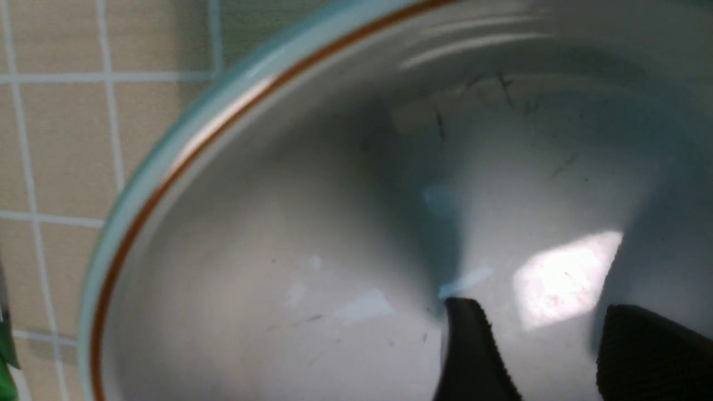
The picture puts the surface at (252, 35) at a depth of fourteen centimetres.
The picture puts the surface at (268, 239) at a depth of fourteen centimetres.
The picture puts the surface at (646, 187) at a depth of twelve centimetres.
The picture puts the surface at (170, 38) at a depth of fifteen centimetres.
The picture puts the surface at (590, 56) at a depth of eleven centimetres.
